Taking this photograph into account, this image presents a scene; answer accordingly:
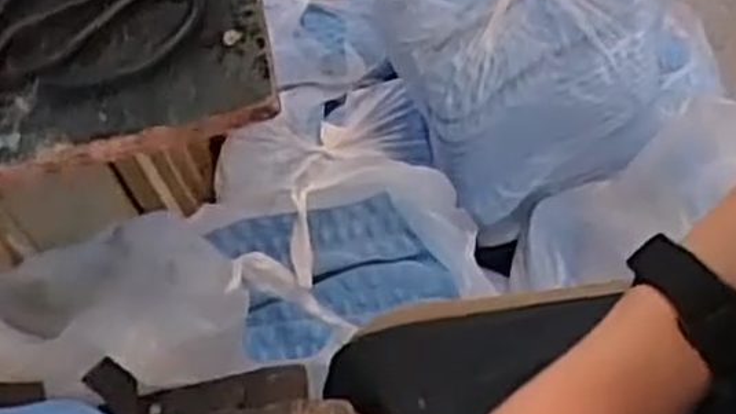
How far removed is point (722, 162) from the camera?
3.253 feet

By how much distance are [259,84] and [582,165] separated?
662 millimetres

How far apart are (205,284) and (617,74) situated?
0.518 metres

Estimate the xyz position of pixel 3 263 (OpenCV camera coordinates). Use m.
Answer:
(-0.233, 0.035, 0.665)

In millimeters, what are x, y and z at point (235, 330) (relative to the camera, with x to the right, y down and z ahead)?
(-75, 71, 577)

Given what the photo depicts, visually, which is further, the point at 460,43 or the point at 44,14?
the point at 460,43

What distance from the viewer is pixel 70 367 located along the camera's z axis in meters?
0.599

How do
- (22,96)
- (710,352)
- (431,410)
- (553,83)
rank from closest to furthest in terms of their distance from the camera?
(710,352)
(22,96)
(431,410)
(553,83)

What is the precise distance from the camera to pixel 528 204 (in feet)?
3.536

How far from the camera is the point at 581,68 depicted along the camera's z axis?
999mm

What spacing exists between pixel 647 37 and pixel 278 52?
1.677 ft

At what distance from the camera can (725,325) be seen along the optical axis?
380 millimetres

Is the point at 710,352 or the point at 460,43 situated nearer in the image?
the point at 710,352

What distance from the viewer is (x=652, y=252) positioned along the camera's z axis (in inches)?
16.05

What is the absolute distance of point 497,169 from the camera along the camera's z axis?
3.440ft

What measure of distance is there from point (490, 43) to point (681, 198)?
0.273 m

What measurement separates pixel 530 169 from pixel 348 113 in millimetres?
284

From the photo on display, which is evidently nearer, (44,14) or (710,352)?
(710,352)

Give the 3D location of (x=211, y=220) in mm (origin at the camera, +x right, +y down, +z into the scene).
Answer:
(-134, 11, 863)

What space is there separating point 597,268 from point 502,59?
0.258 metres

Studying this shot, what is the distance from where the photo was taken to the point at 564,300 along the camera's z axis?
1.951ft

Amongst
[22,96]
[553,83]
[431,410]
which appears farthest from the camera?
[553,83]

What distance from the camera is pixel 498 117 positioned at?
1013 millimetres
